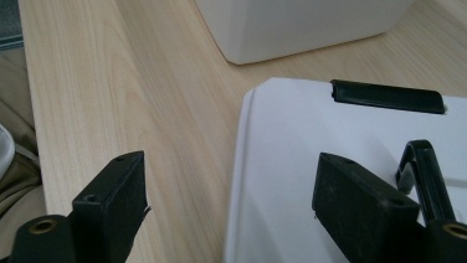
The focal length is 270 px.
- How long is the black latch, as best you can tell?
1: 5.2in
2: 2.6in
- 2
